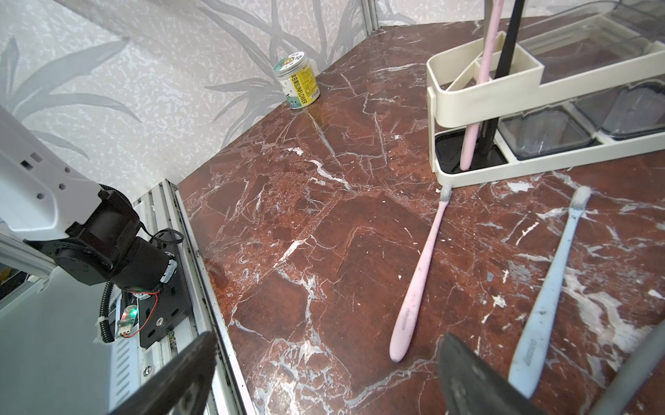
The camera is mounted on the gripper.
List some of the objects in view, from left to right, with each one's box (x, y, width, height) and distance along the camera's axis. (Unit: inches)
1. yellow can: [273, 52, 47, 57]; 19.8 in
2. pink toothbrush: [390, 183, 62, 179]; 7.9 in
3. pink toothbrush: [460, 0, 44, 171]; 9.1 in
4. black toothbrush: [477, 0, 48, 157]; 9.8 in
5. blue toothbrush: [508, 186, 83, 213]; 6.5 in

